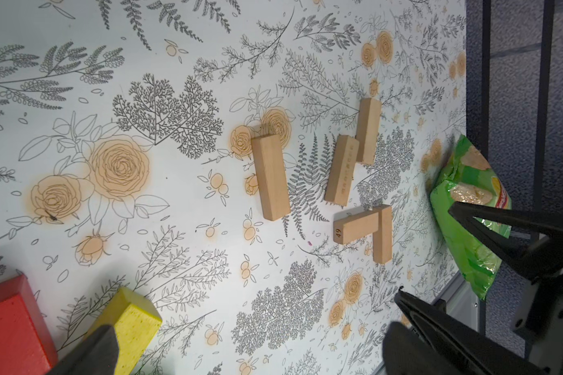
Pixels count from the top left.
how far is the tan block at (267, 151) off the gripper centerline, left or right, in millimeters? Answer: right 20 millimeters
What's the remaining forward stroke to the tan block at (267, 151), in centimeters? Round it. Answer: about 17 centimeters
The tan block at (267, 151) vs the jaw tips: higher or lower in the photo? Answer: higher
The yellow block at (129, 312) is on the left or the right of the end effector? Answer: left
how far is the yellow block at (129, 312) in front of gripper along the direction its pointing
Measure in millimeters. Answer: about 61 millimeters
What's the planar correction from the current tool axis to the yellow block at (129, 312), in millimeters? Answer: left 76 millimeters, down 64 millimeters
